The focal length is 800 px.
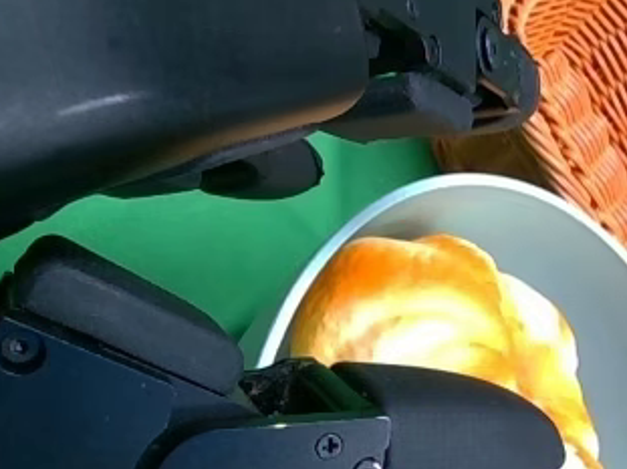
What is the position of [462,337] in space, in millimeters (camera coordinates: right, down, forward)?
(40, 27, 207)

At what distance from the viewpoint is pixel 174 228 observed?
29.3 centimetres

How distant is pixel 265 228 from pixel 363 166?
0.060 metres

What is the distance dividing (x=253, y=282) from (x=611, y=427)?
0.492 feet

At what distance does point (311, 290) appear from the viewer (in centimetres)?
20.7

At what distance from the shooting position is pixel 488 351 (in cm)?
21.1

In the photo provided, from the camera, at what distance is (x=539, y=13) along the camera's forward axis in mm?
335

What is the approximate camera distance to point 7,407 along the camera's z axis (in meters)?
0.072

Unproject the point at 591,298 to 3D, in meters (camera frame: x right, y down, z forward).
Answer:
(0.103, 0.024, 0.284)

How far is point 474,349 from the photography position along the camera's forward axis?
20.8 cm

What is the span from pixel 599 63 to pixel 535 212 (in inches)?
7.98

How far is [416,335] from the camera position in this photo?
0.203 m

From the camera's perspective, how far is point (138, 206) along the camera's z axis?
28.8 centimetres

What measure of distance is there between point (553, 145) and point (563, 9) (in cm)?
12.2

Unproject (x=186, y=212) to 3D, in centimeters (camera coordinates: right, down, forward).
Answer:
(-4.6, -0.8, 29.7)

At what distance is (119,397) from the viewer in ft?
0.251
